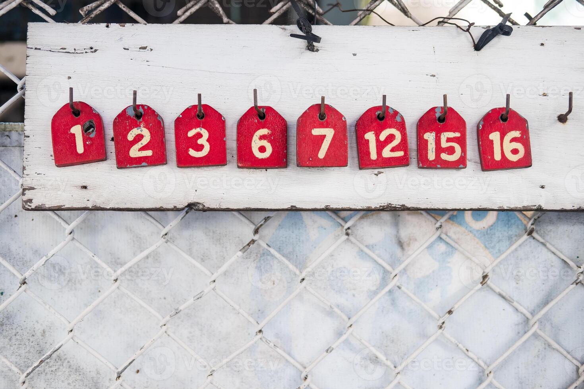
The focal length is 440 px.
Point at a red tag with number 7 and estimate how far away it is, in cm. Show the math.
Pixel: (321, 137)
Endpoints: (323, 100), (323, 166)
Size in pixels = 166 − 100 = 66 px
Actual size ≈ 5.3 cm
Distance from the camera = focal length × actual size ÷ size in pixels = 440 × 5.3 ÷ 66 = 35.3 cm
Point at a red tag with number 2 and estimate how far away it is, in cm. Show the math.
Pixel: (139, 137)
Endpoints: (136, 106), (142, 166)
Size in pixels = √((142 − 136)² + (166 − 106)²) = 60 px
Actual size ≈ 4.8 cm
Distance from the camera = focal length × actual size ÷ size in pixels = 440 × 4.8 ÷ 60 = 35.2 cm
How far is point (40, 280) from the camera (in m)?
0.41
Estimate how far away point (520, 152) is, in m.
0.36
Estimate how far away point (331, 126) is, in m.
0.35
